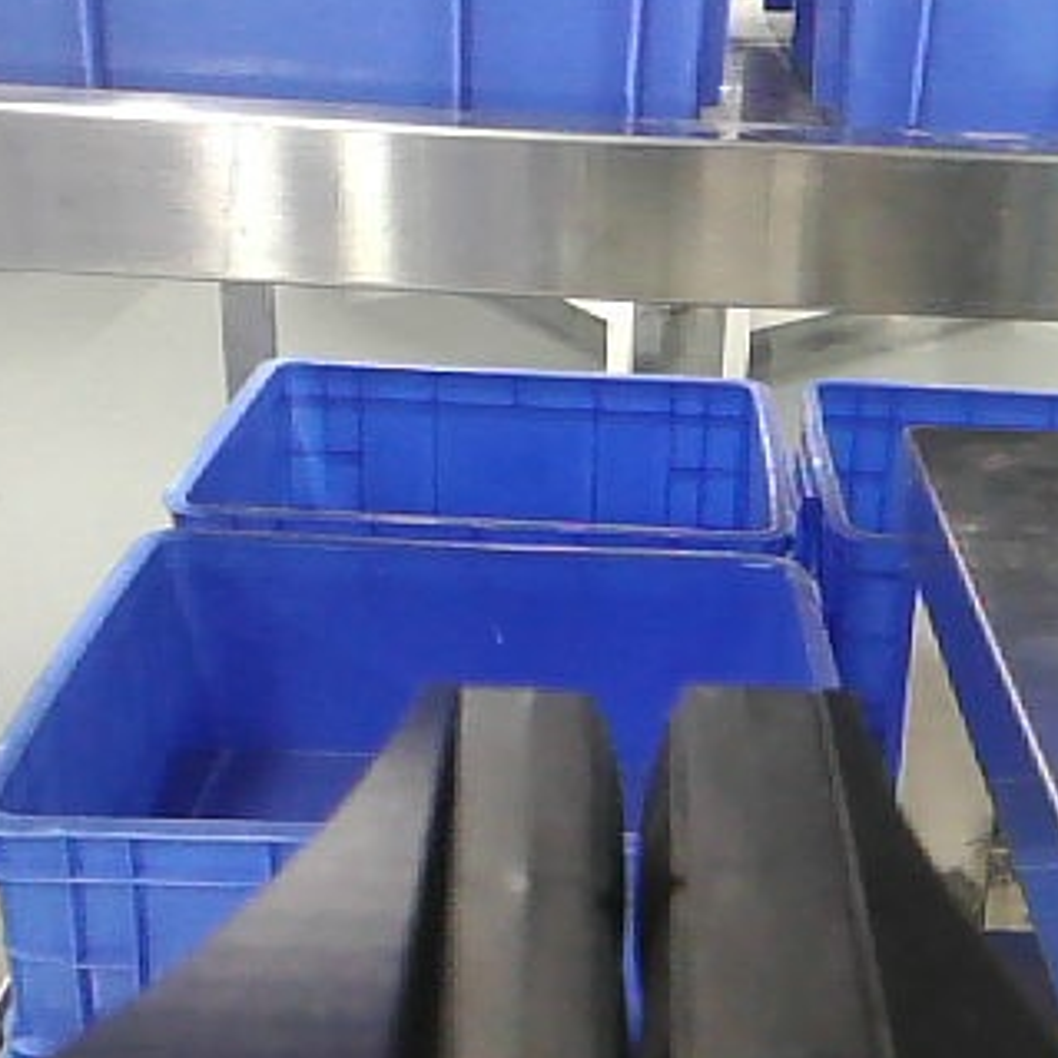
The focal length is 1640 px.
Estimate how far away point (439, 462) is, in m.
1.222
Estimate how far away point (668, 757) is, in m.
0.108
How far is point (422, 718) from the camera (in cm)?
11.5
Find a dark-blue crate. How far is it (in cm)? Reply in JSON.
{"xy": [857, 426], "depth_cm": 116.4}
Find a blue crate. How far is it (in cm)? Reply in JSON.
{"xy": [333, 446], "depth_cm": 123.8}
